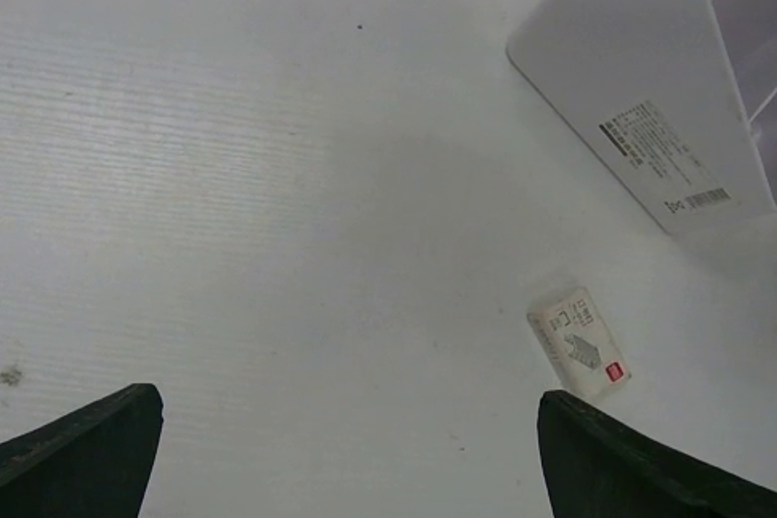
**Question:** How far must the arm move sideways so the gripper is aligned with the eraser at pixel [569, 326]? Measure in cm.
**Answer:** 10.5 centimetres right

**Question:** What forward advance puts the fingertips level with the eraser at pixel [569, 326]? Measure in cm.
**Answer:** 11.8 centimetres

